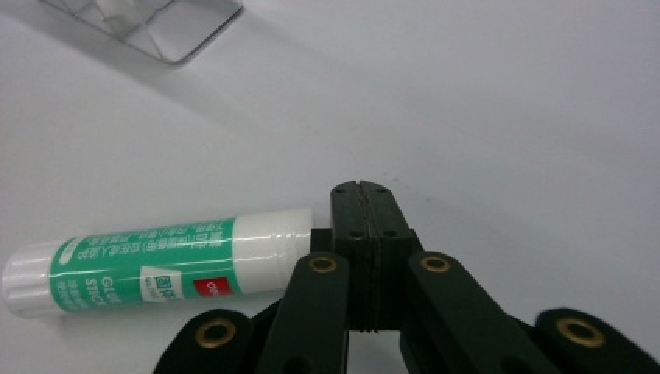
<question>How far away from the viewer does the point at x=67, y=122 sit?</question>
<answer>Around 6.4 inches</answer>
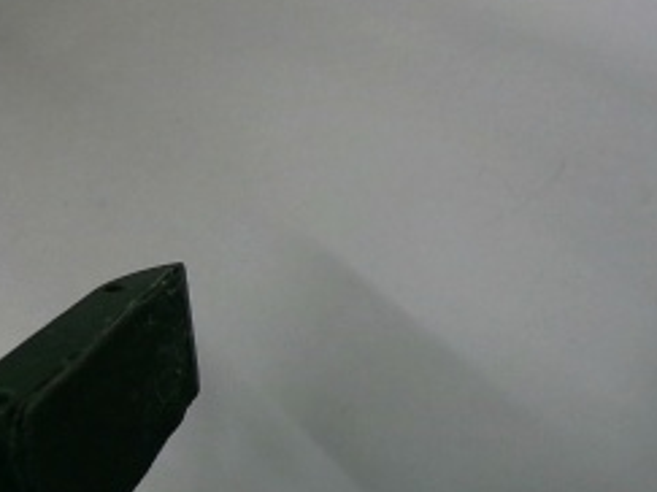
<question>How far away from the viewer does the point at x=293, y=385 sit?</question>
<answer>Around 4.6 inches</answer>
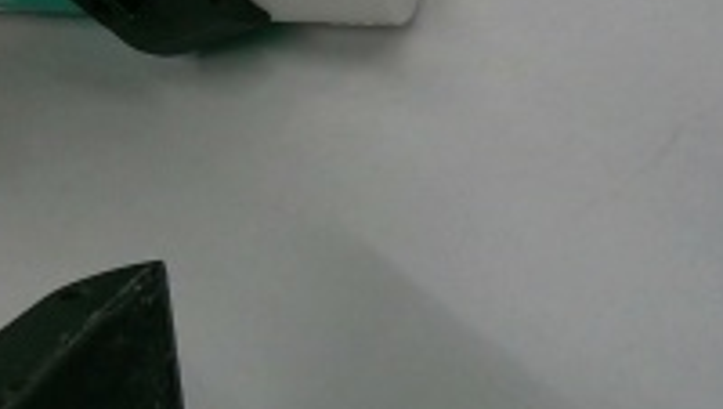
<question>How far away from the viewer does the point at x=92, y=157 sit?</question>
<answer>Around 6.0 inches</answer>
